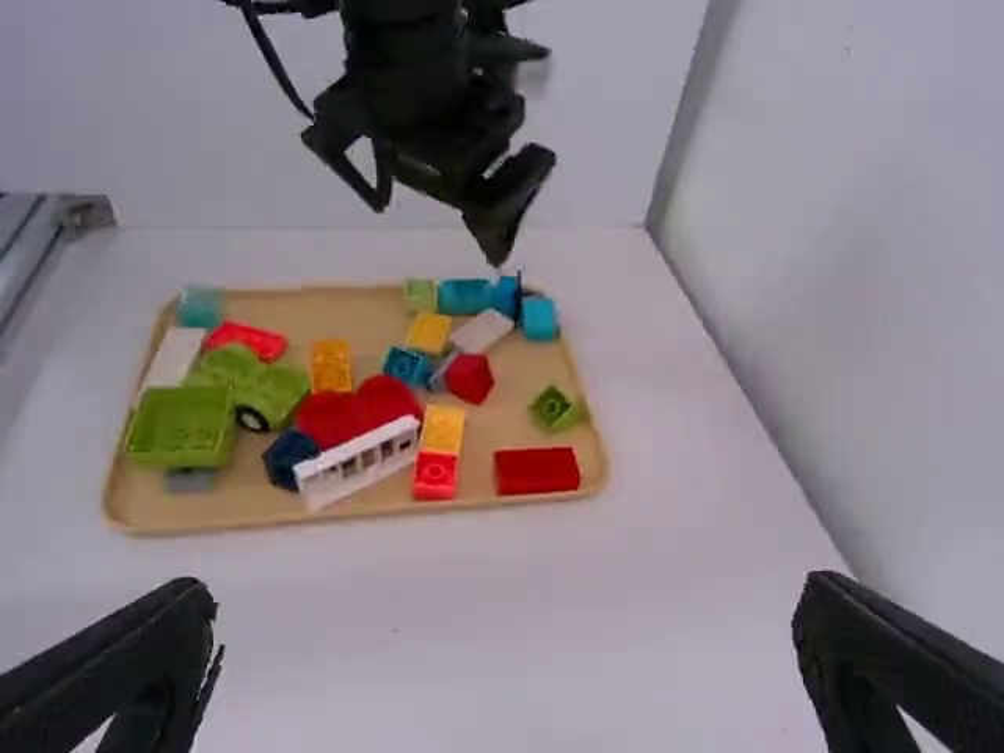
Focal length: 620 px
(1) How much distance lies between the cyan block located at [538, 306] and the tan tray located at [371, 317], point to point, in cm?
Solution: Roughly 16.7 cm.
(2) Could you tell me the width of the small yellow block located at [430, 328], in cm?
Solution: 3.5 cm, roughly.
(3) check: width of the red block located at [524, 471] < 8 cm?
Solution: Yep
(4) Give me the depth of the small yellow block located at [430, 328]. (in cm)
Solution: The camera is 57.9 cm from the small yellow block located at [430, 328].
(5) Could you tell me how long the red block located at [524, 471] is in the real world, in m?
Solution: Looks like 0.065 m.
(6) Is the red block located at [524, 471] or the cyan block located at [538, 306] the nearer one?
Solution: The red block is the nearer one.
